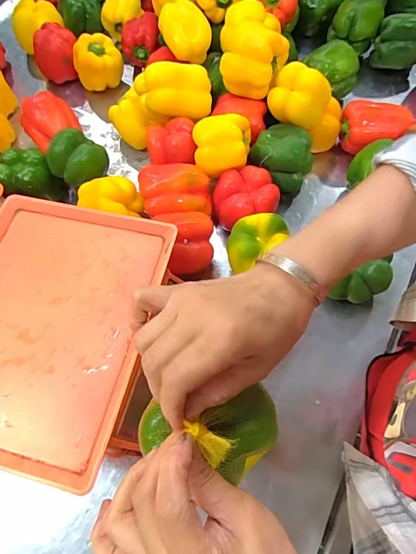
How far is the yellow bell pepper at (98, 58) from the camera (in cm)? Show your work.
Edges: (98, 33), (98, 92)
Physical size ≈ 11.4 cm
Size in pixels = 92 - 33 = 59 px
Focal length ≈ 360 px
Distance = focal length * physical size / size in pixels = 360 * 11.4 / 59 = 69.6 cm
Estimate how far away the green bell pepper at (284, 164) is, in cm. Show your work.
Edges: (305, 130), (276, 184)
Physical size ≈ 9.8 cm
Size in pixels = sqrt((305 - 276)^2 + (184 - 130)^2) = 61 px
Distance = focal length * physical size / size in pixels = 360 * 9.8 / 61 = 57.8 cm
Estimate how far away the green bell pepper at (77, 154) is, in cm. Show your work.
Edges: (52, 138), (106, 174)
Physical size ≈ 10.6 cm
Size in pixels = sqrt((106 - 52)^2 + (174 - 138)^2) = 65 px
Distance = focal length * physical size / size in pixels = 360 * 10.6 / 65 = 58.7 cm
